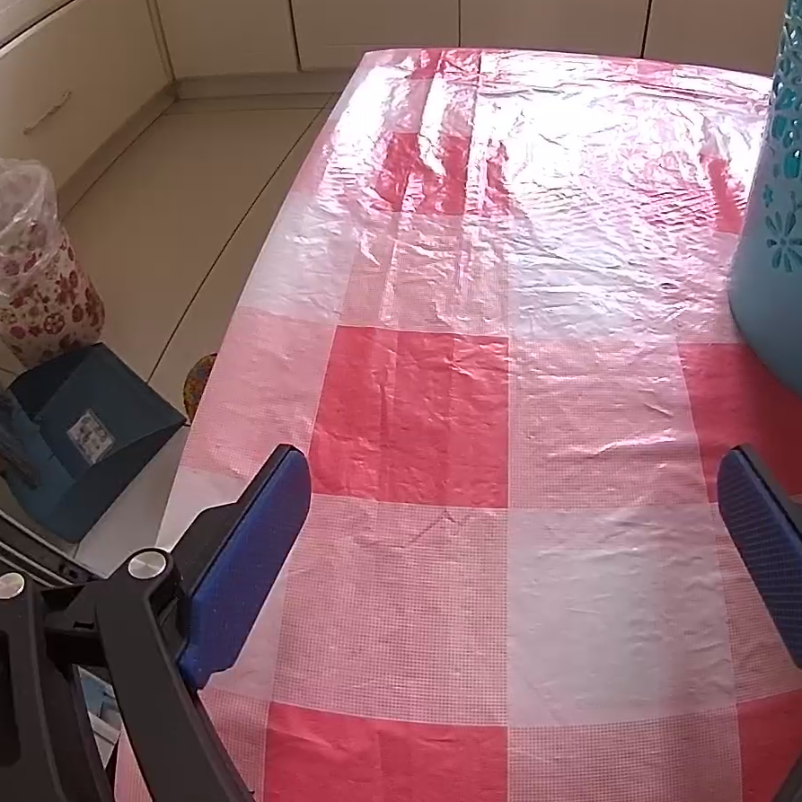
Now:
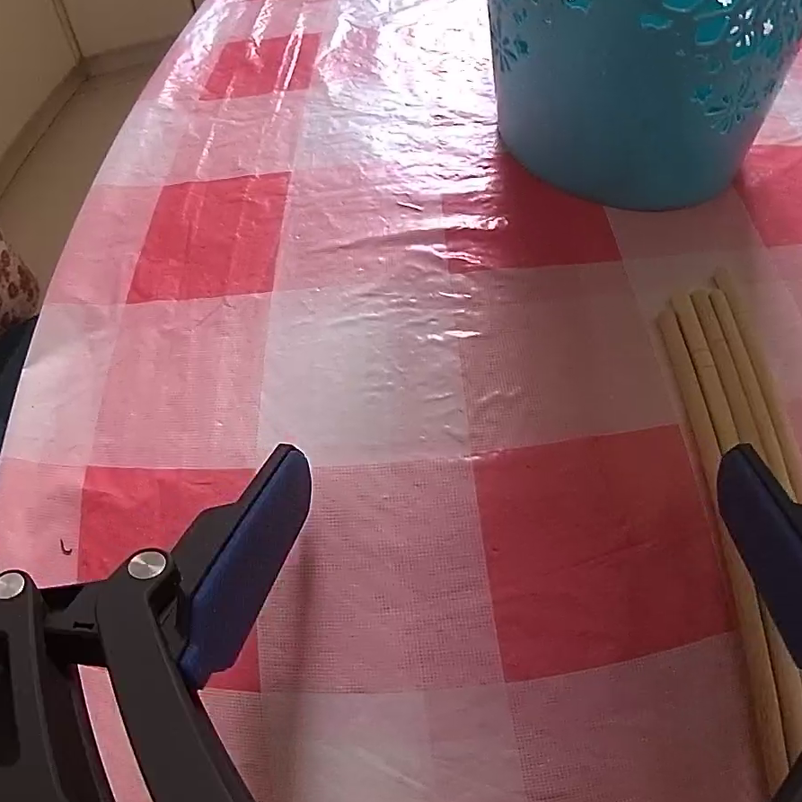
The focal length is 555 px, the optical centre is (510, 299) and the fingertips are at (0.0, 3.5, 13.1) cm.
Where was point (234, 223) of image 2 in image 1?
[444, 401]
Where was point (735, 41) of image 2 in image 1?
out of view
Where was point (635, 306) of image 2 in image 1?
out of view
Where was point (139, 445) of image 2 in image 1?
[345, 686]
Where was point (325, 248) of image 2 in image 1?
[567, 456]
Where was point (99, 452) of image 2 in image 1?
[286, 686]
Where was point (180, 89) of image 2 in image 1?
[344, 188]
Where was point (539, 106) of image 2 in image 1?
out of view
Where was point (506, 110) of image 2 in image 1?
[760, 301]
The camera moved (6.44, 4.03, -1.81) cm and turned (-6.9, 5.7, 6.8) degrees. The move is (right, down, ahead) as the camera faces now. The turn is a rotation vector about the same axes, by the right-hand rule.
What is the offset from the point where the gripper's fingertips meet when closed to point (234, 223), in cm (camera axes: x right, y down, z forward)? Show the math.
In image 1: (444, 401)
Lens distortion: too large to triangulate
Depth by eye ≈ 17.5 cm
Right of the camera ≈ -9.6 cm
Down from the camera ≈ -2.7 cm
From the fingertips = (right, down, depth) - fingertips = (-9.6, -2.7, 17.5) - (0.0, 3.5, 13.1) = (-9.6, -6.2, 4.4) cm
If I closed now, would that point be between the fingertips? no
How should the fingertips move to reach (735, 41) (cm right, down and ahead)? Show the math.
In image 1: out of view, so can't triangulate
Depth by eye ≈ 13.0 cm
Right of the camera ≈ 6.1 cm
Down from the camera ≈ -7.0 cm
From the fingertips = (right, down, depth) - fingertips = (6.1, -7.0, 13.0) - (0.0, 3.5, 13.1) = (6.1, -10.5, -0.1) cm
If I closed now, would that point be between the fingertips? no
